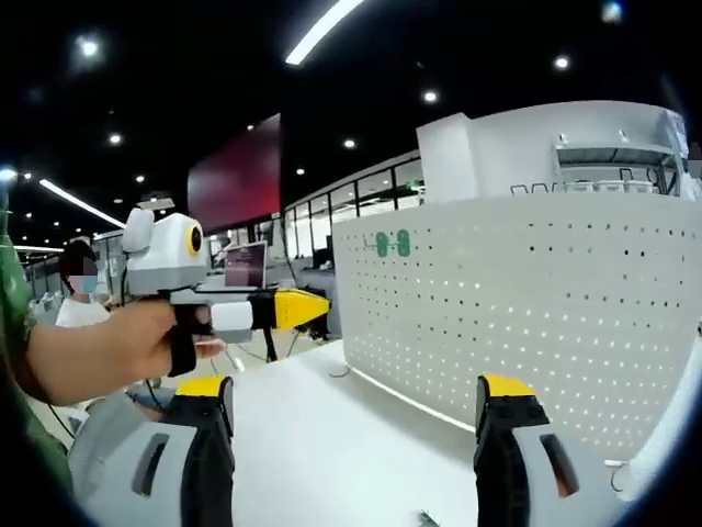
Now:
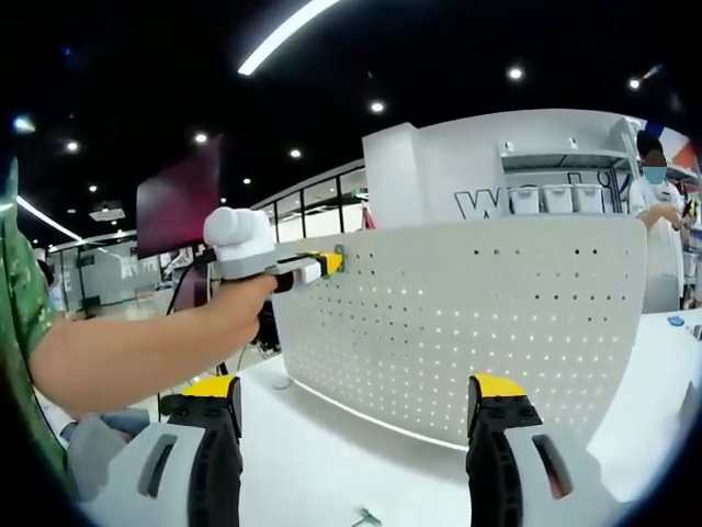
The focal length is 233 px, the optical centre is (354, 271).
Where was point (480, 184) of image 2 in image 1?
[536, 178]
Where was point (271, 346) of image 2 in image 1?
[321, 334]
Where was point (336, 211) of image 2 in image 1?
[390, 203]
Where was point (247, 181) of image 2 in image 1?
[300, 172]
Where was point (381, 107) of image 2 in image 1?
[434, 97]
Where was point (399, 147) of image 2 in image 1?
[454, 138]
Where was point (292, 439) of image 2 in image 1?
[348, 432]
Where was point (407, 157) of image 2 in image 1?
[463, 148]
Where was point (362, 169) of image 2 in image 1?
[417, 161]
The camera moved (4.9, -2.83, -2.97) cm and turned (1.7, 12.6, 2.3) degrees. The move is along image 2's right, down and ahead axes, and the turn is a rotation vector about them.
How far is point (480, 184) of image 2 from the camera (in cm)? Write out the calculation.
Same point in image 1: (536, 178)
Lens distortion: too large to triangulate
Depth ≈ 221.4 cm
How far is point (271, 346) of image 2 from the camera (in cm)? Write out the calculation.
Same point in image 1: (321, 334)
Lens distortion: too large to triangulate
Depth ≈ 249.1 cm
